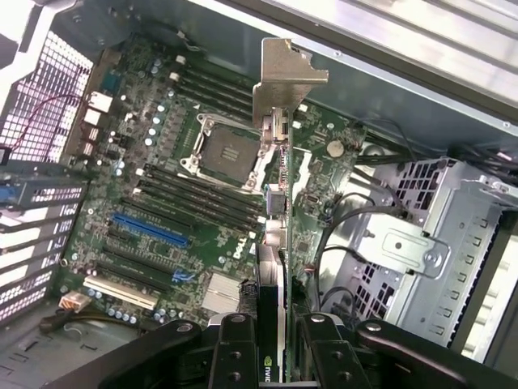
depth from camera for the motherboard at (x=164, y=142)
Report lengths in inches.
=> 14.6
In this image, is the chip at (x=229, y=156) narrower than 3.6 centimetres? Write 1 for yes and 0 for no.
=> 0
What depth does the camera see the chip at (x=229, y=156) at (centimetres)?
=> 37.4
